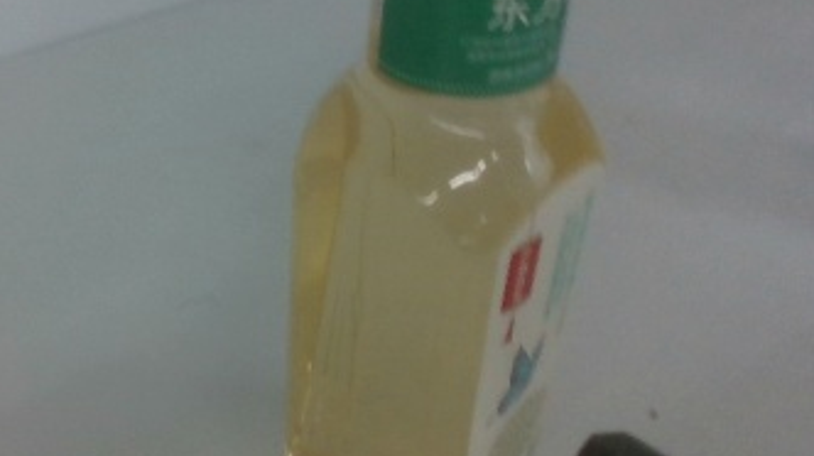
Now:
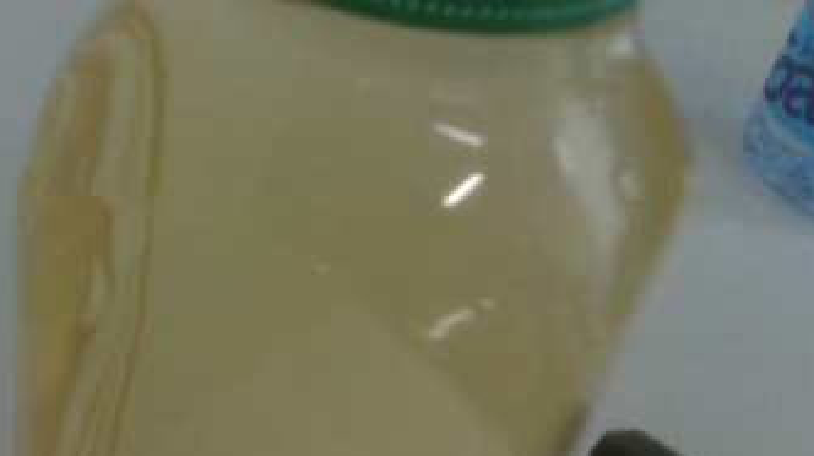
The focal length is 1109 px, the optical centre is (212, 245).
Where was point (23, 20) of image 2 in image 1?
hidden
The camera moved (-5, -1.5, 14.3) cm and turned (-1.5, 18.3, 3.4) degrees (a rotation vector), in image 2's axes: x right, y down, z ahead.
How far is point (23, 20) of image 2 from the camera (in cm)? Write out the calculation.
Match in image 1: hidden, so can't triangulate
Estimated depth ≈ 41.8 cm
